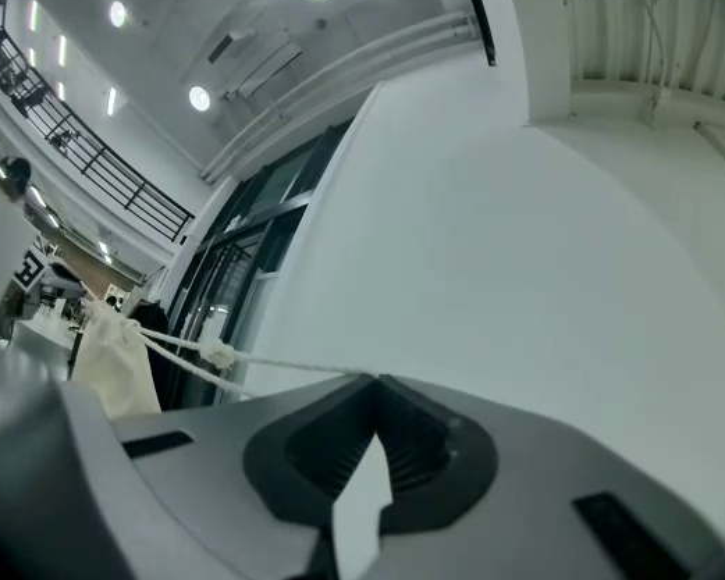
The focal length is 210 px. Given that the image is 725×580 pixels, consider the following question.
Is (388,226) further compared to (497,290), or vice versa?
(388,226)

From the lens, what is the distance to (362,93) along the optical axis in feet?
7.312

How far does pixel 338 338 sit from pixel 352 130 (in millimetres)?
1649

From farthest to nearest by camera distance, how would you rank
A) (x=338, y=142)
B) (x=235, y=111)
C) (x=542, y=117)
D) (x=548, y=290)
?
1. (x=235, y=111)
2. (x=338, y=142)
3. (x=542, y=117)
4. (x=548, y=290)

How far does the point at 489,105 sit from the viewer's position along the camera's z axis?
0.783 meters

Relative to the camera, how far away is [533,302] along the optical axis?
0.402 metres

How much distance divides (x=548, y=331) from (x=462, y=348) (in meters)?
0.205

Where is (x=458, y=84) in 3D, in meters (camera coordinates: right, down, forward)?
(0.712, -1.586, 1.064)

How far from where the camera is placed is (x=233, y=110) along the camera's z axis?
3300mm

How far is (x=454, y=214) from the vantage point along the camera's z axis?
621 mm

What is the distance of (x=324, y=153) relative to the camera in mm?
2601

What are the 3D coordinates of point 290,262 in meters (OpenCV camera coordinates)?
(-0.337, -0.126, 0.942)

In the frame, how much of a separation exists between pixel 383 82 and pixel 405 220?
9.167 feet

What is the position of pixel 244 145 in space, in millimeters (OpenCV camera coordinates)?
(-2586, -2997, 3554)

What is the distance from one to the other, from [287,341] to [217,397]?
1266mm

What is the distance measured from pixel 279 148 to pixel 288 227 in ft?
8.330

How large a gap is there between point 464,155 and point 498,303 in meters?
0.672

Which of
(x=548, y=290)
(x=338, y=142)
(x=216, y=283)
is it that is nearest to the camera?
(x=548, y=290)

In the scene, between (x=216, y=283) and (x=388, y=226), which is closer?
(x=388, y=226)

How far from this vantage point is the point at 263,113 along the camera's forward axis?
284.2 cm

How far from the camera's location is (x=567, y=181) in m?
0.436

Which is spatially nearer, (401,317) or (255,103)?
(401,317)

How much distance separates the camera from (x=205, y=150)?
3.978 m
